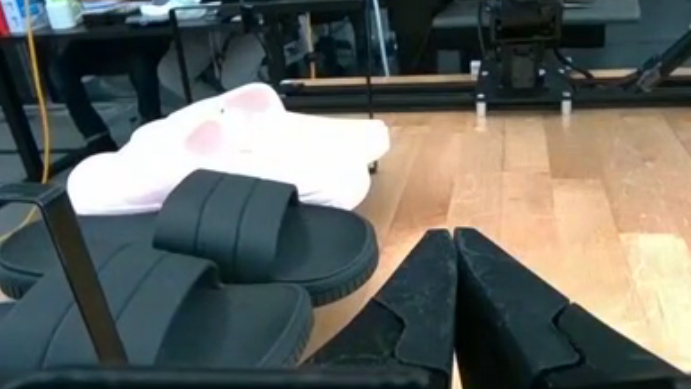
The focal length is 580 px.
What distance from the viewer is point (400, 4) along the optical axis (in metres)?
1.10

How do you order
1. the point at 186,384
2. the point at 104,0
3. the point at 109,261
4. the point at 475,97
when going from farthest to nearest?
the point at 104,0, the point at 475,97, the point at 109,261, the point at 186,384

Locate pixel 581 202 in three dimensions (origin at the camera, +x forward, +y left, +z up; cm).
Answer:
(51.5, -21.7, -0.8)

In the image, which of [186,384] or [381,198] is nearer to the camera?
[186,384]

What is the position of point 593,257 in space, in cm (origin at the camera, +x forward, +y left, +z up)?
(43.5, -19.2, -4.9)

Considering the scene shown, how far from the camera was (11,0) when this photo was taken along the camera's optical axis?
2.46 meters

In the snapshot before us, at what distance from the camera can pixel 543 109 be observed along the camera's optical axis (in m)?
0.75

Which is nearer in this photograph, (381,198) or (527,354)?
(527,354)

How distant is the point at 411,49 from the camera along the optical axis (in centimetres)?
113.1

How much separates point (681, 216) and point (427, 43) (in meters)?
0.73

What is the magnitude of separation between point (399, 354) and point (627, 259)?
16.62 inches

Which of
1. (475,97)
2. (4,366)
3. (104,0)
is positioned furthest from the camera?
(104,0)

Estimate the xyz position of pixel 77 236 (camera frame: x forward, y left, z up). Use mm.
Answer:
(209, 91, -14)

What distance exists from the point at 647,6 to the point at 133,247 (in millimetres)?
973

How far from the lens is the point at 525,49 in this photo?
70.3 cm

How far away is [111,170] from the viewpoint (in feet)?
1.57

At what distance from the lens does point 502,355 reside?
0.07m

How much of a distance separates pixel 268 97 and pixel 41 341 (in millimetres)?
361

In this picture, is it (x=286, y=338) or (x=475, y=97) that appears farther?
(x=475, y=97)

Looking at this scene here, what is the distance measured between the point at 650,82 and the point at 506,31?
20.7 cm

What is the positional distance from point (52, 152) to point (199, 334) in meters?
3.42

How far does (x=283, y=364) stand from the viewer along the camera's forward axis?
10.87 inches

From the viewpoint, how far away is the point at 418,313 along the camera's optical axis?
0.07m
